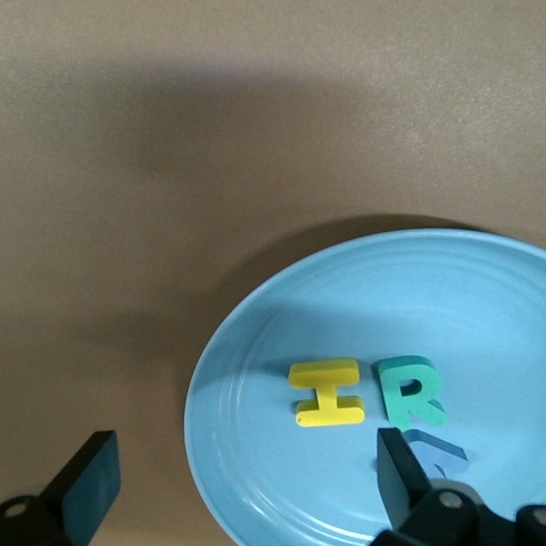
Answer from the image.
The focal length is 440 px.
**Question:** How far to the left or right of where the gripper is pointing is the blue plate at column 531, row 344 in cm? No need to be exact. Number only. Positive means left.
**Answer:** -12

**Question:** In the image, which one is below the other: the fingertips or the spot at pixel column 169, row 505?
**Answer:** the spot at pixel column 169, row 505

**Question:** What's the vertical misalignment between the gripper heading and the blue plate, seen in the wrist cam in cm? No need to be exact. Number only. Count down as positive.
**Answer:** -3

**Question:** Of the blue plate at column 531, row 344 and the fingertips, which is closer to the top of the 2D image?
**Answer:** the blue plate at column 531, row 344

